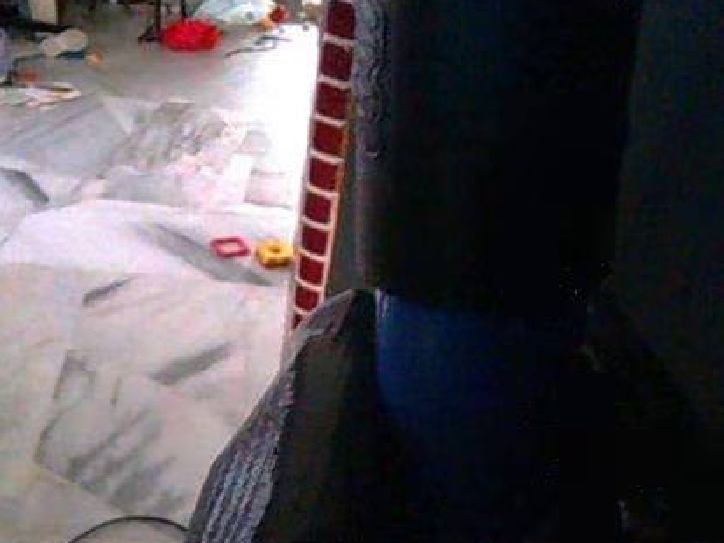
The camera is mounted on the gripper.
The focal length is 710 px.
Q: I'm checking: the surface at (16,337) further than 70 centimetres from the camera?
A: yes
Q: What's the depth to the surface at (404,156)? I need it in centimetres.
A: That's 5.9 centimetres.
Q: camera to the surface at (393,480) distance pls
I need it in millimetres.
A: Somewhere near 66 millimetres.
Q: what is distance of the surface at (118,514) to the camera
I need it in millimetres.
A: I'd estimate 960 millimetres.
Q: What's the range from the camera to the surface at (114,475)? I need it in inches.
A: That's 40.0 inches.
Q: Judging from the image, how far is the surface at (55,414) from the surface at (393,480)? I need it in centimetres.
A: About 115.0 centimetres.
